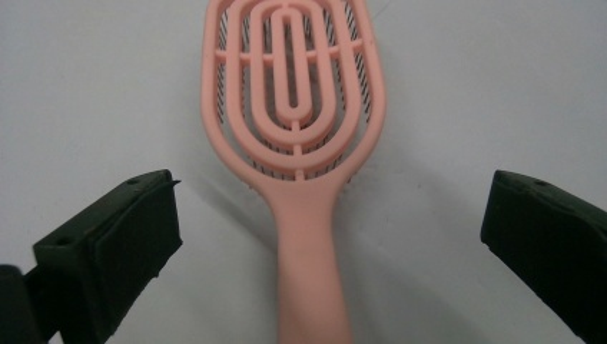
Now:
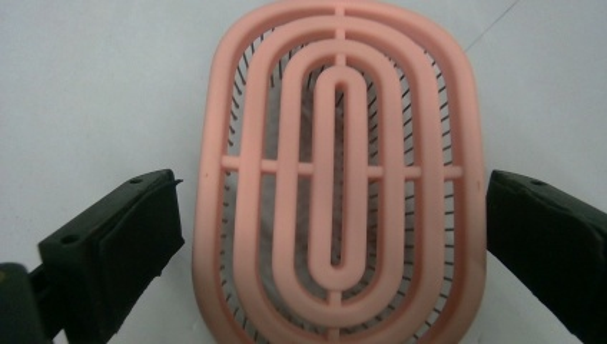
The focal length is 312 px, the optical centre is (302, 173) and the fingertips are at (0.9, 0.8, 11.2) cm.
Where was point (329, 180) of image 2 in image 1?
[283, 62]
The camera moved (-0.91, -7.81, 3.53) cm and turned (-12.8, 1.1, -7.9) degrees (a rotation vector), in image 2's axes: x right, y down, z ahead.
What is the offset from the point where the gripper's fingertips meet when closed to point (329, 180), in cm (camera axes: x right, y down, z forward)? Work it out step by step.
Match in image 1: (283, 62)
Lens distortion: small
Corrected for the turn = (283, 62) rotated by (12.8, -1.1, 7.9) degrees = (297, -27)
Disparity in y = -27 - 180 = -207 px
Pixels from centre = -27 - 173 = -200 px
Depth = (focal length × move down - pixels from centre × move ahead) / disparity = (312 × (-7.81) - (-200) × 3.53) / (-207) = (-2436.72 - (-706)) / (-207) = -1730.72 / (-207) = 8.4 cm
Right of the camera = (x - centre x) × depth / focal length = (329 - 302) × 8.4 / 312 = 0.7 cm
Down from the camera = (y - centre y) × depth / focal length = (180 - 173) × 8.4 / 312 = 0.2 cm
Offset = (right, down, depth) - fingertips = (0.7, 0.2, 8.4) - (0.9, 0.8, 11.2) = (-0.2, -0.6, -2.8) cm
Between the fingers? maybe
